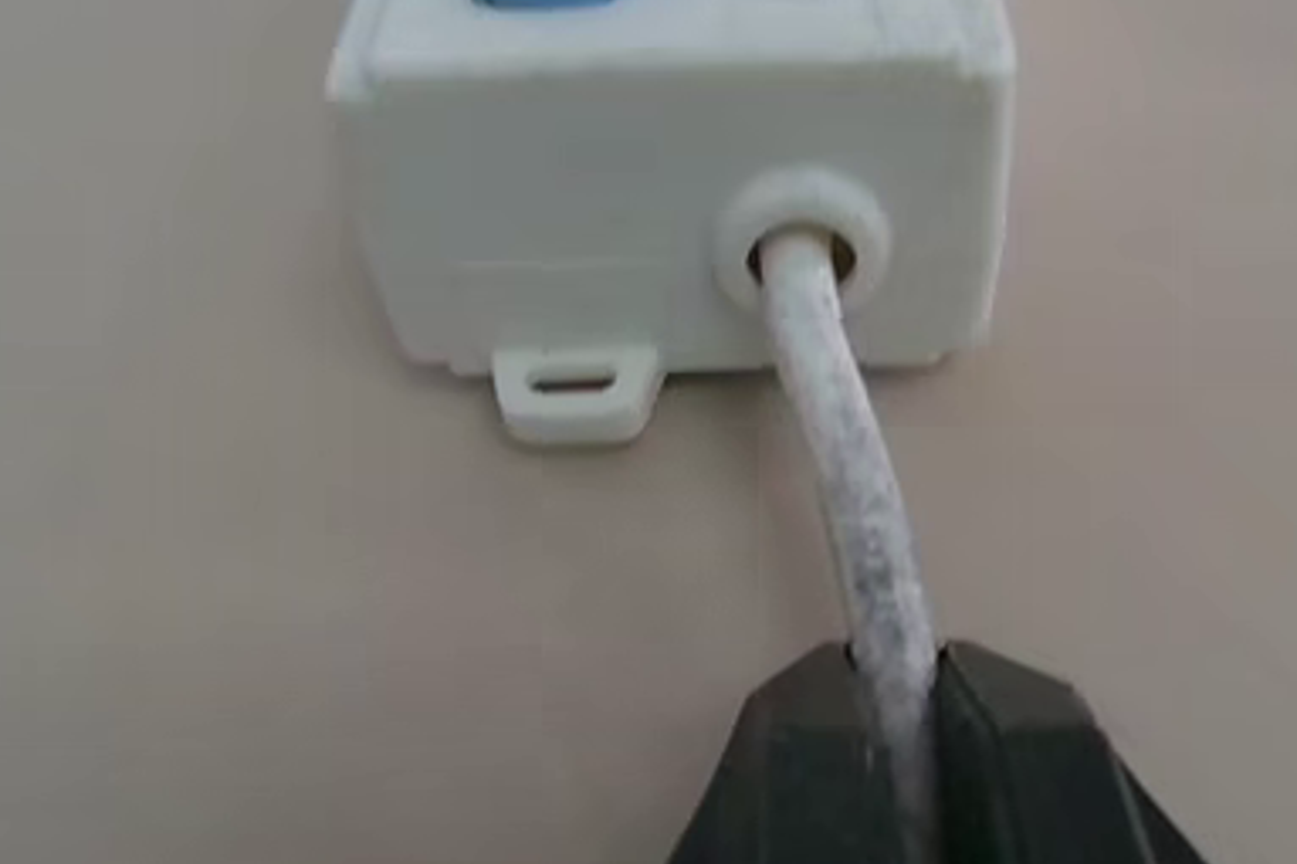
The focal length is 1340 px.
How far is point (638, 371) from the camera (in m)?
0.127
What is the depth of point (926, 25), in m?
0.112
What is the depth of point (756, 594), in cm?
11.9
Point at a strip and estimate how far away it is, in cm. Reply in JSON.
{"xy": [675, 79], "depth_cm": 11.2}
